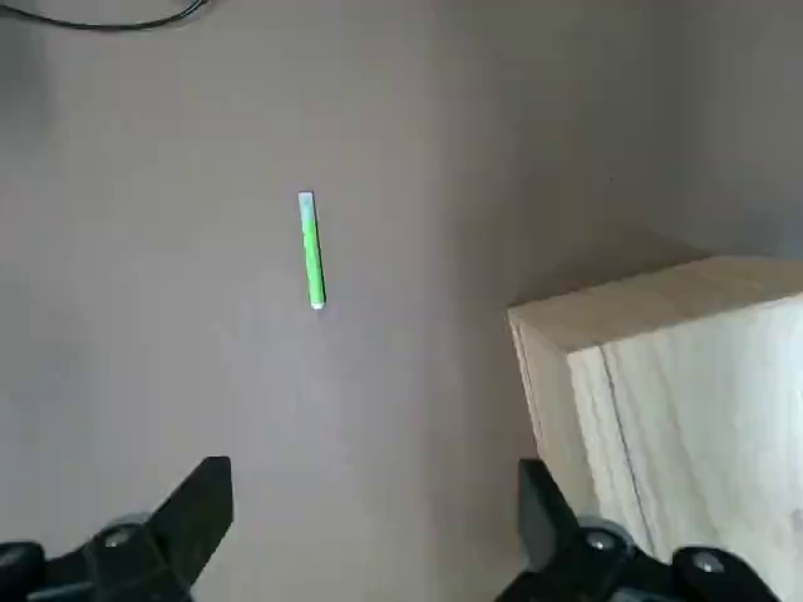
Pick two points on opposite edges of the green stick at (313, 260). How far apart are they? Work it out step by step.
Physical span ≈ 13.7 cm
Endpoints: (306, 191), (318, 309)
Apparent span = sqrt((318 - 306)^2 + (309 - 191)^2) = 119 px
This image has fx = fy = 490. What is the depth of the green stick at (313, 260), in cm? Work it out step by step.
Distance from the camera = focal length * physical span / apparent span = 490 * 13.7 / 119 = 56.4 cm
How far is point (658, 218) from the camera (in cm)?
56.2
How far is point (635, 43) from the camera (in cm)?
53.2
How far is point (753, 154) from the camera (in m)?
0.551
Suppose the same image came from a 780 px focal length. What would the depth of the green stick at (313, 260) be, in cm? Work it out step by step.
Distance from the camera = focal length * physical span / apparent span = 780 * 13.7 / 119 = 89.8 cm
